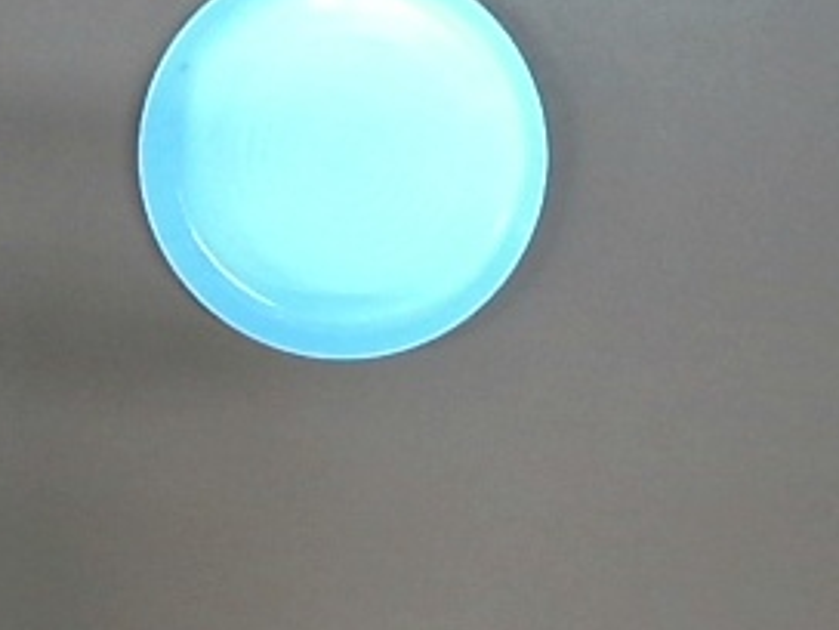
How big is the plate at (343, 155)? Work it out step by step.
True size ~ 18.8 cm
Edge pixels: (198, 301), (489, 10)
Apparent size = sqrt((489 - 198)**2 + (301 - 10)**2) = 412 px
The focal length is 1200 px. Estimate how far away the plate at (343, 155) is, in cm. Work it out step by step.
Depth = focal length * true size / apparent size = 1200 * 18.8 / 412 = 54.8 cm
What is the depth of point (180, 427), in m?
0.58
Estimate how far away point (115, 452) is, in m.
0.59
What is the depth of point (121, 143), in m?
0.55
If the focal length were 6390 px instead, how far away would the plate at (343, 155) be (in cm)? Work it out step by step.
Depth = focal length * true size / apparent size = 6390 * 18.8 / 412 = 291.6 cm
